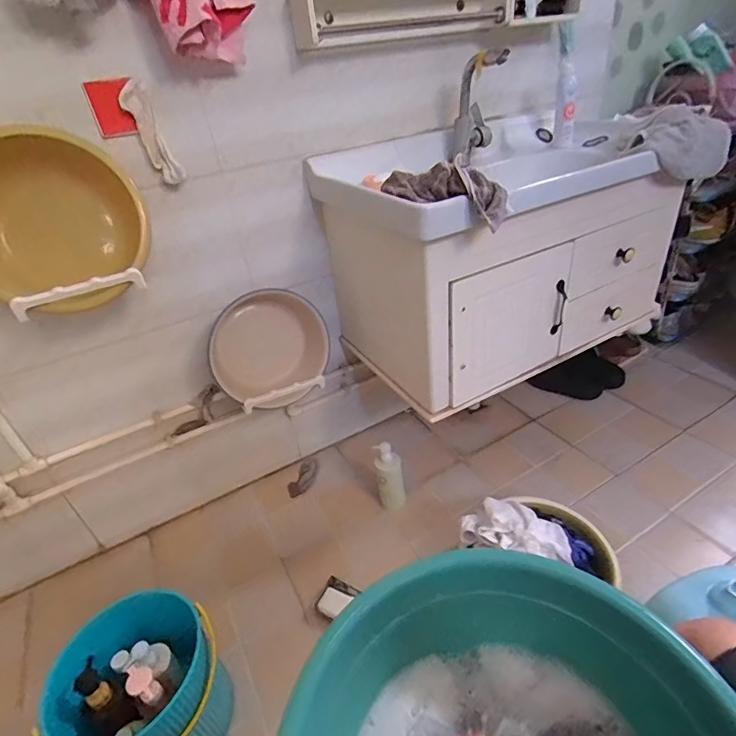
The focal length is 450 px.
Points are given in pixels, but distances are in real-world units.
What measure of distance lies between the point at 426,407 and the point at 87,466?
2.815 ft

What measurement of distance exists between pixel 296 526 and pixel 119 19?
1177mm

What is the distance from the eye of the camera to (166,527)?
1.302m

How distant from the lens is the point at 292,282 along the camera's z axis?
3.849 ft

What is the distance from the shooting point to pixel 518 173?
4.064 ft

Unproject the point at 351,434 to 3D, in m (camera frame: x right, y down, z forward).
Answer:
(-0.053, 0.219, 1.462)

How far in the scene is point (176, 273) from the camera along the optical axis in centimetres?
100.3

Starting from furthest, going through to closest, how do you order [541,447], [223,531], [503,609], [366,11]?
[541,447] > [223,531] > [366,11] > [503,609]

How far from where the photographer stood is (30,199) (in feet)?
2.591

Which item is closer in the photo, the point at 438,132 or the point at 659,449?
the point at 438,132

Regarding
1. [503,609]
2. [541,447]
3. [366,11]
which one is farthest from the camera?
[541,447]

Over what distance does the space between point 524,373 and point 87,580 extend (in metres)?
1.238

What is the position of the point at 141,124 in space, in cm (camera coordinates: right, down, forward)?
(-43.0, -46.1, 84.4)

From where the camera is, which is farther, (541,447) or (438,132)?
(541,447)

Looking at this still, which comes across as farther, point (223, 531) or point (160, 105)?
point (223, 531)

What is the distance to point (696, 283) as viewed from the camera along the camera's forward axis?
1.704 m

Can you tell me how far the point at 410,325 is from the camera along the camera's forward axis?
0.924 metres

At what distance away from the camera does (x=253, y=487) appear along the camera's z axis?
138.0 centimetres

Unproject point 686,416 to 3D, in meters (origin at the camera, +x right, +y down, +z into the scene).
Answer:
(1.042, 0.157, 1.459)

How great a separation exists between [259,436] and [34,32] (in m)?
1.010

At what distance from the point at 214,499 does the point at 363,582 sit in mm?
538

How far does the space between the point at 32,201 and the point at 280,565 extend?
96.4 cm

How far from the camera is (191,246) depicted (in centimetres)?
100.1
